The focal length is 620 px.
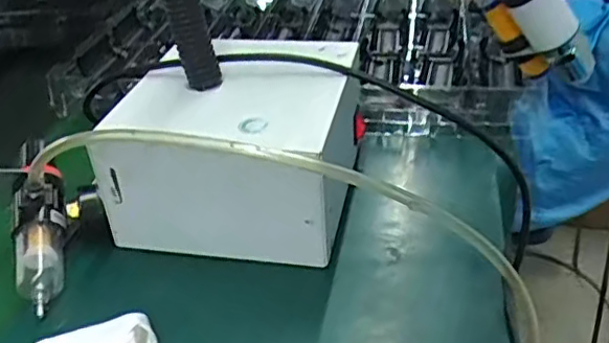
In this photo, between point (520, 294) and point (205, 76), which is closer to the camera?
point (520, 294)

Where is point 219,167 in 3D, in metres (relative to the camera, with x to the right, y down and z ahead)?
(-0.059, -0.003, 0.427)

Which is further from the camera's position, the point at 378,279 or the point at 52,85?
the point at 52,85

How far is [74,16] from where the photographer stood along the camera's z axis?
0.986m

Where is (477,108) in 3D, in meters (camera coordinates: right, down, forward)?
(0.169, -0.062, 0.606)

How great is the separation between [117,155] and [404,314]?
23.0 centimetres

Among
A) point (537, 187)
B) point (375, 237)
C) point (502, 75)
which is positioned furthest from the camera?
point (537, 187)

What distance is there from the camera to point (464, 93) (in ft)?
1.966

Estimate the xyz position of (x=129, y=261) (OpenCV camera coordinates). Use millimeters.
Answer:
(-135, 70, 477)

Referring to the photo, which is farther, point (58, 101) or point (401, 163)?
point (58, 101)

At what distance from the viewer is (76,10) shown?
99.8cm

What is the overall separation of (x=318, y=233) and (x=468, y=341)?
4.84 inches

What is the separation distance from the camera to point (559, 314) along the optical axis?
1.420 meters

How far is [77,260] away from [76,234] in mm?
23

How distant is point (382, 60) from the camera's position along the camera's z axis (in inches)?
26.58

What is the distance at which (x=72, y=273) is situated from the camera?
1.528 feet

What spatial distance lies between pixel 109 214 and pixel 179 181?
0.239 ft

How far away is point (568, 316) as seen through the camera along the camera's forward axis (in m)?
1.413

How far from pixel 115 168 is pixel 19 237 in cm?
9.1

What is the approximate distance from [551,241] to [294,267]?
115.6 centimetres

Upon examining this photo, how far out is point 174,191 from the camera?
0.451 m

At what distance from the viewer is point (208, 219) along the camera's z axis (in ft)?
1.503

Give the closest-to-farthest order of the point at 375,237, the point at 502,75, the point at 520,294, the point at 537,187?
the point at 520,294, the point at 375,237, the point at 502,75, the point at 537,187
